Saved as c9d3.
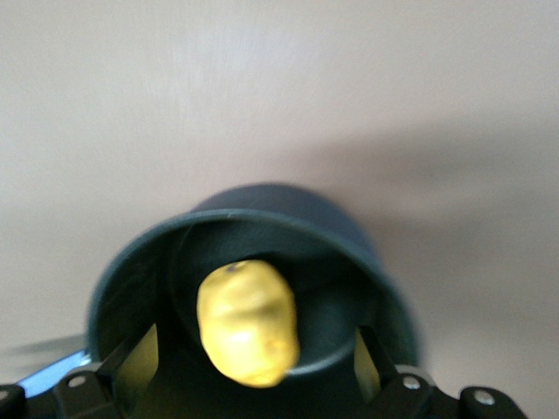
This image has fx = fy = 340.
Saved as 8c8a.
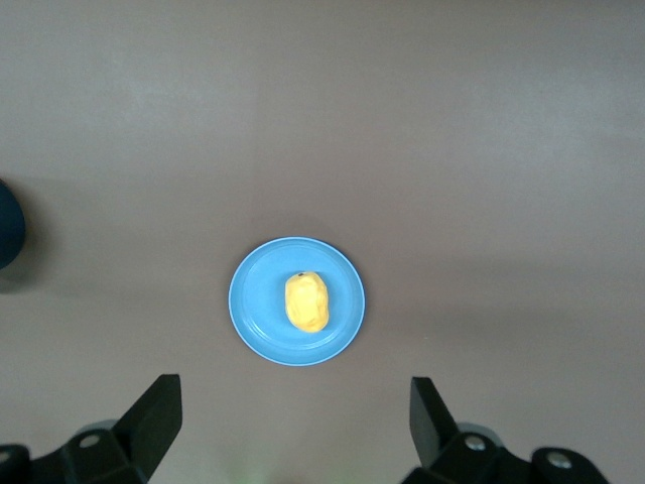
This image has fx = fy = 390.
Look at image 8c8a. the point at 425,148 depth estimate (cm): 54.6
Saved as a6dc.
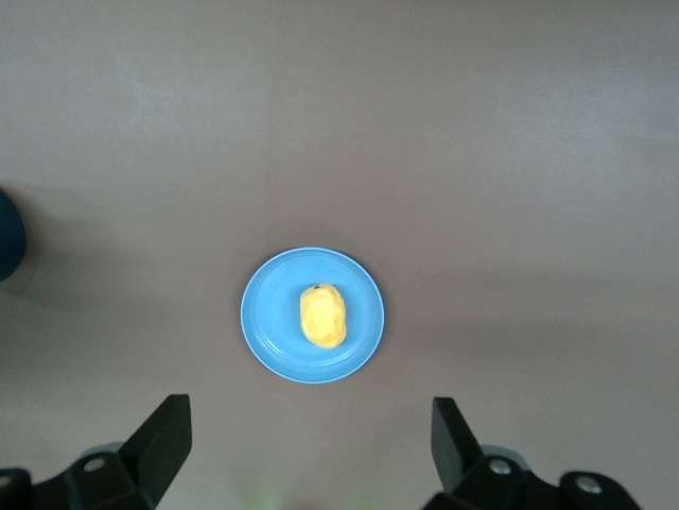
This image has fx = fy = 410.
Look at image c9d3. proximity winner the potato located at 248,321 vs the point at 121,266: point at 121,266
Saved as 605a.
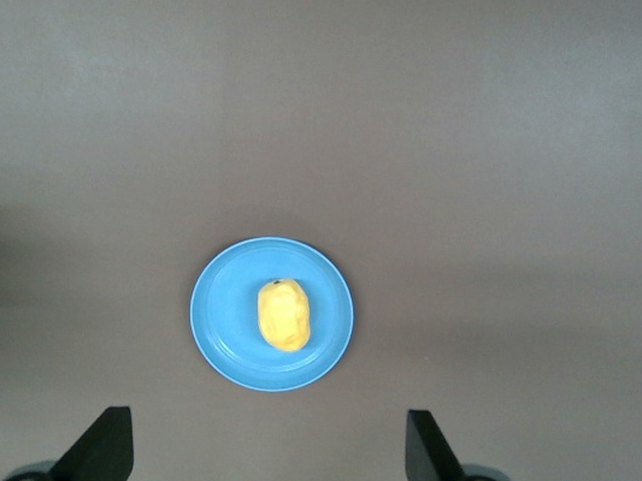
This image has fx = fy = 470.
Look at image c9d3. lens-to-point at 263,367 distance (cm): 19.2
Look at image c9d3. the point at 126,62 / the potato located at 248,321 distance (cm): 18.1
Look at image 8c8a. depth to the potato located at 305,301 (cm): 54.3
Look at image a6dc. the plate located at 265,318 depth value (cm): 58.7
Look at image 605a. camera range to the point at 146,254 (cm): 57.1
